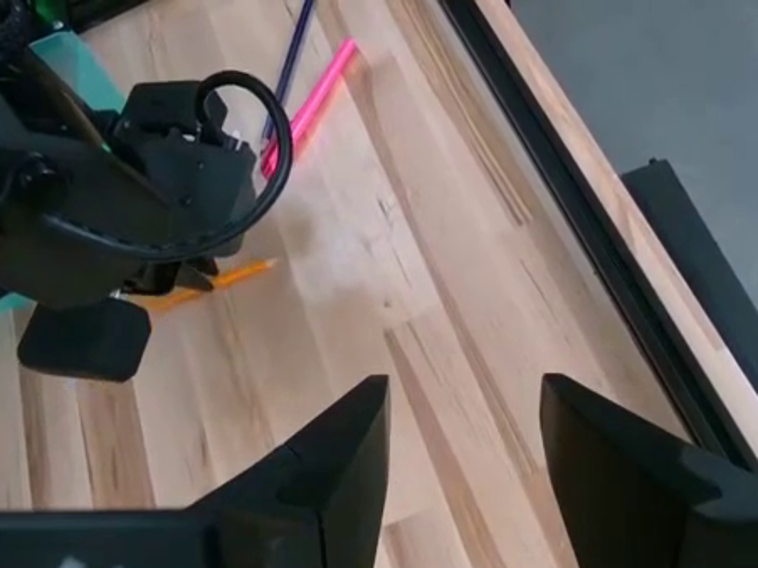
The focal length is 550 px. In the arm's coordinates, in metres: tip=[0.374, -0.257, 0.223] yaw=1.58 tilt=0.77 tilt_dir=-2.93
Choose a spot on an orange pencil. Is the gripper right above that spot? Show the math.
Orange pencil: pixel (251, 269)
Going straight down, the gripper lands at: (512, 480)
Offset right in the image ≈ -0.179 m
Offset up in the image ≈ 0.148 m
Image right, in the arm's axes = (cos(yaw), sin(yaw)) = (cos(1.58), sin(1.58)) = (-0.009, 1.000)
Image up, in the arm's axes = (-sin(yaw), cos(yaw)) = (-1.000, -0.009)
Move = offset right * image right + offset up * image up = -0.179 * (-0.009, 1.000) + 0.148 * (-1.000, -0.009) = (-0.146, -0.180) m
Goal = tip + move = (0.374, -0.257) + (-0.146, -0.180) = (0.228, -0.437) m
Distance to move = sqrt((-0.146)^2 + (-0.180)^2) = 0.232 m
Lined up (within 0.02 m)? 0.232 >= 0.02, so no
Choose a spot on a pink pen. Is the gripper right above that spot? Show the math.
Pink pen: pixel (306, 116)
Going straight down, the gripper lands at: (512, 480)
Offset right in the image ≈ -0.142 m
Offset up in the image ≈ 0.271 m
Image right, in the arm's axes = (cos(yaw), sin(yaw)) = (cos(1.58), sin(1.58)) = (-0.009, 1.000)
Image up, in the arm's axes = (-sin(yaw), cos(yaw)) = (-1.000, -0.009)
Move = offset right * image right + offset up * image up = -0.142 * (-0.009, 1.000) + 0.271 * (-1.000, -0.009) = (-0.270, -0.144) m
Goal = tip + move = (0.374, -0.257) + (-0.270, -0.144) = (0.104, -0.401) m
Distance to move = sqrt((-0.270)^2 + (-0.144)^2) = 0.306 m
Lined up (within 0.02 m)? 0.306 >= 0.02, so no
